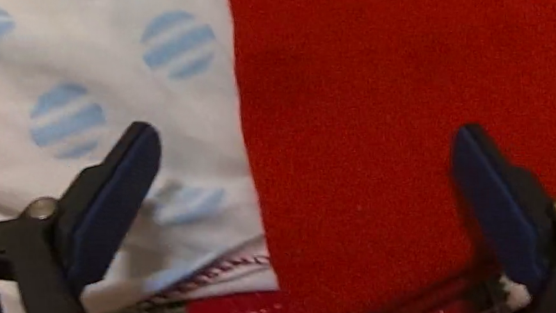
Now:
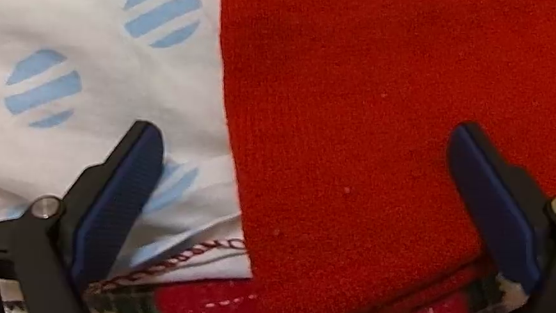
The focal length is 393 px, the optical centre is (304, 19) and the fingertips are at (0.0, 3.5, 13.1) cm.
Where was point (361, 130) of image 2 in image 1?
[370, 151]
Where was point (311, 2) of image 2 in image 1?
[318, 31]
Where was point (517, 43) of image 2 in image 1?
[512, 62]
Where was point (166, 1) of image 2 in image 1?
[181, 34]
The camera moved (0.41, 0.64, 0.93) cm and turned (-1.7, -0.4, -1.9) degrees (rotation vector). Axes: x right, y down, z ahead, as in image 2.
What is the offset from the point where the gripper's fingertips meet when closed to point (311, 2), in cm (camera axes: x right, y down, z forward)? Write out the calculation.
Same point in image 1: (318, 31)
Lens distortion: small
With the camera's turn undone = (318, 31) rotated by (1.7, 0.4, 1.9) degrees = (321, 20)
Shift in y = 20 − 2 = 18 px
Pixels from centre = 20 − 19 = 1 px
Depth = (focal length × move down − pixels from centre × move ahead) / shift = (393 × 0.64 − 1 × 0.93) / 18 = (251.52 − 0.93) / 18 = 250.59 / 18 = 13.9 cm
Right of the camera = (x − centre x) × depth / focal length = (311 − 304) × 13.9 / 393 = 0.2 cm
Down from the camera = (y − centre y) × depth / focal length = (2 − 19) × 13.9 / 393 = -0.6 cm
Offset = (right, down, depth) − fingertips = (0.2, -0.6, 13.9) − (0.0, 3.5, 13.1) = (0.2, -4.1, 0.8) cm
Between the fingers? no
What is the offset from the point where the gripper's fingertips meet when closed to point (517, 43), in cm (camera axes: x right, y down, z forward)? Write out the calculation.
Same point in image 1: (512, 62)
Lens distortion: too large to triangulate
Depth ≈ 14.0 cm
Right of the camera ≈ 8.5 cm
Down from the camera ≈ 0.9 cm
Offset = (right, down, depth) − fingertips = (8.5, 0.9, 14.0) − (0.0, 3.5, 13.1) = (8.5, -2.6, 0.9) cm
Between the fingers? no
